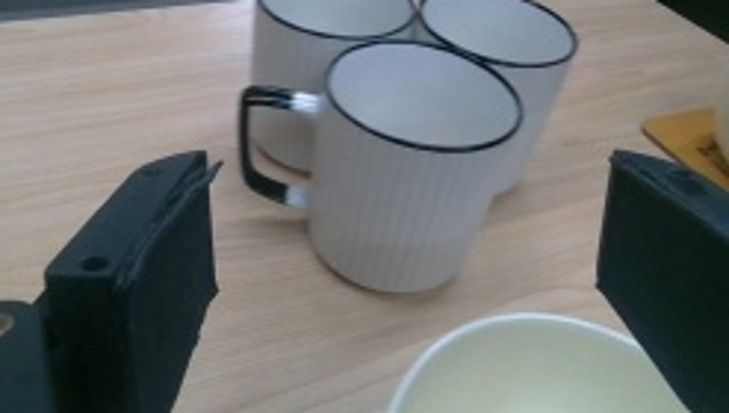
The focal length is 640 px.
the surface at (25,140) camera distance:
354 millimetres
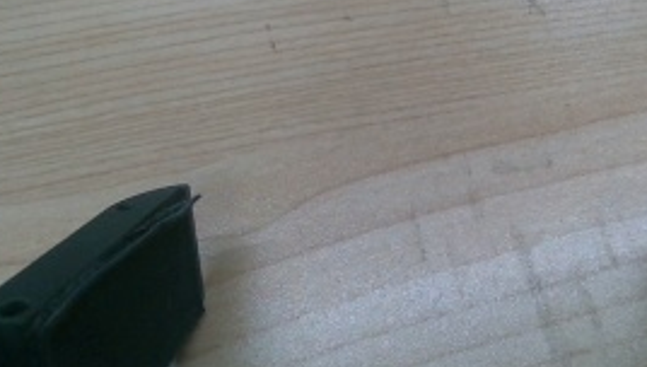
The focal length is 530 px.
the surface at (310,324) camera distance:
100 millimetres
